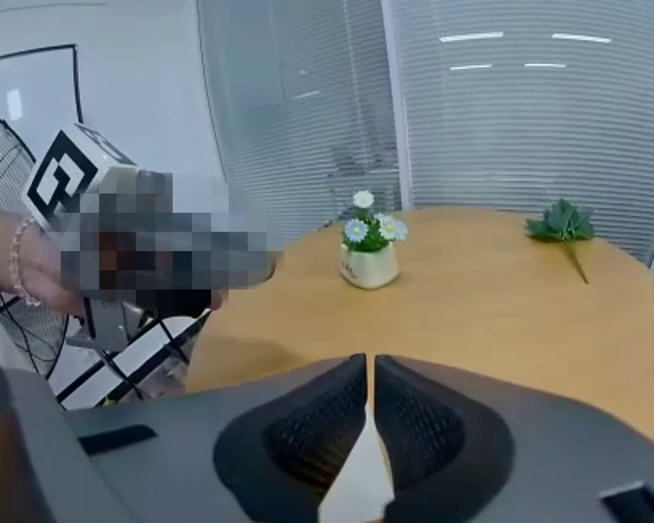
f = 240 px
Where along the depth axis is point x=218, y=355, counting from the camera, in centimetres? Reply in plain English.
Seen from the camera, point x=218, y=355 lies at a depth of 39.5 cm.
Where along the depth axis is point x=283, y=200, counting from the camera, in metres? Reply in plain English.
Seen from the camera, point x=283, y=200 lies at a depth of 1.340 m.
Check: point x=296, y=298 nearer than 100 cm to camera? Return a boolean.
true
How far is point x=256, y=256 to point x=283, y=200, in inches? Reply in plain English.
The distance of point x=256, y=256 from point x=283, y=200 is about 48.1 in.
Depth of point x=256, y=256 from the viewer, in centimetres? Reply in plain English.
Point x=256, y=256 sits 18.3 cm from the camera.
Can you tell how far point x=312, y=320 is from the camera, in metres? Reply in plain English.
In this image, the depth of point x=312, y=320 is roughly 0.438 m.
